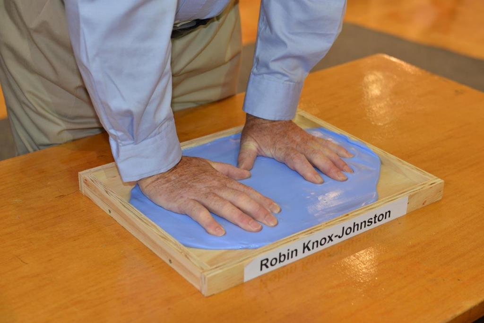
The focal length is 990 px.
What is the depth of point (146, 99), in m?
1.385
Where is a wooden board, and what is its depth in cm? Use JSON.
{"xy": [236, 262], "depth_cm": 133.0}
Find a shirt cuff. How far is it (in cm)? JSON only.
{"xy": [148, 154], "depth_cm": 145.5}
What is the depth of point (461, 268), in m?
1.392
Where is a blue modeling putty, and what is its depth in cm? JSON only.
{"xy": [277, 187], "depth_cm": 154.2}
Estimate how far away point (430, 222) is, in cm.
149.6
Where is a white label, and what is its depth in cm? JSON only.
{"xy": [324, 238], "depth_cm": 141.3}
